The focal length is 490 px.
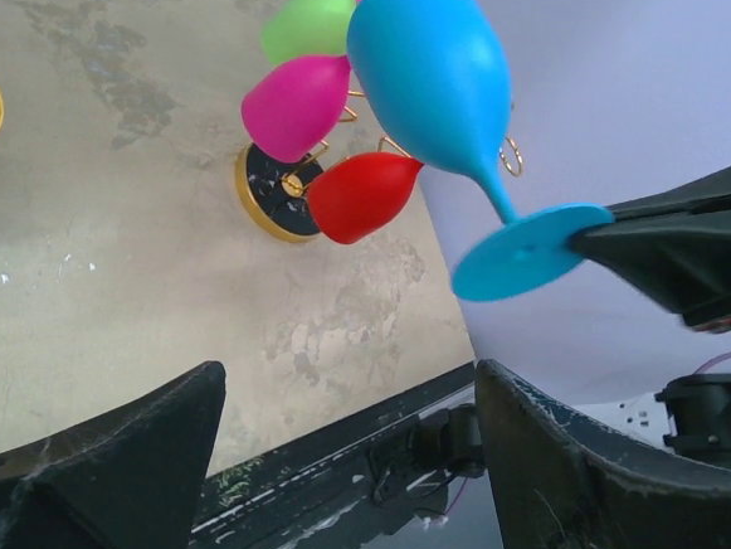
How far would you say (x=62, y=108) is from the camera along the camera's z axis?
0.510 metres

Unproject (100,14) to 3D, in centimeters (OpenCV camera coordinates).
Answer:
(-30.9, -30.3, 57.9)

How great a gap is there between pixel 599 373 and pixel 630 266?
2.204 ft

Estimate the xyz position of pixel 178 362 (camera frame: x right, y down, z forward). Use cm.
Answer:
(-19.5, 9.1, 51.1)

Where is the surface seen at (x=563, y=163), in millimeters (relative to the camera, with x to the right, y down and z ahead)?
(333, -187, 818)

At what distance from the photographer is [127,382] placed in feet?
1.538

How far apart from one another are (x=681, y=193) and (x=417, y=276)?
0.657 metres

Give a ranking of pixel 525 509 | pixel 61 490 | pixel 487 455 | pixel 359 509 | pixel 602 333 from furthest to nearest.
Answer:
pixel 602 333 → pixel 359 509 → pixel 487 455 → pixel 525 509 → pixel 61 490

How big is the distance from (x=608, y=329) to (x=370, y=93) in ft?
2.259

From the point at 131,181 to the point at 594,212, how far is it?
1.621 feet

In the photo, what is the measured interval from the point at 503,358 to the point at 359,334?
357 mm

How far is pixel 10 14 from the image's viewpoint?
0.505 metres

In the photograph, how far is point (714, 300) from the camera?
227mm

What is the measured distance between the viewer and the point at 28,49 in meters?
0.506

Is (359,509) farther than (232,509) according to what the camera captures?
Yes

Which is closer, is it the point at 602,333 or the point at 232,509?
the point at 232,509

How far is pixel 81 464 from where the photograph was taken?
0.246 feet

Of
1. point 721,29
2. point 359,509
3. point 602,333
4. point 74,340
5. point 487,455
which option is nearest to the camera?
point 487,455

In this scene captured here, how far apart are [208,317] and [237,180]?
0.629 feet

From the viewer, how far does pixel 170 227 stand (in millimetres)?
555

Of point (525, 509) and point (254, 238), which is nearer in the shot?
point (525, 509)

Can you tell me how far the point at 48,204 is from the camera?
470 mm

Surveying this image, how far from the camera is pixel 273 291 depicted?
24.74 inches
